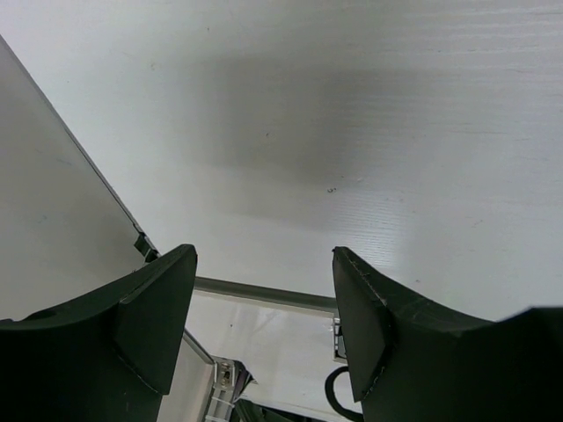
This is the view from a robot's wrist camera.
- nearest pick (the point at x=452, y=101, the point at x=76, y=89): the point at x=452, y=101
- the point at x=111, y=236 camera range: 0.343 m
- farther of the point at x=306, y=177 and the point at x=166, y=62: the point at x=306, y=177
- distance the point at x=111, y=236 to the point at x=76, y=89: 0.197 m
- the point at x=72, y=93 distance from lens: 0.179 m
- direct distance the point at x=166, y=62–the point at x=72, y=93: 0.065 m
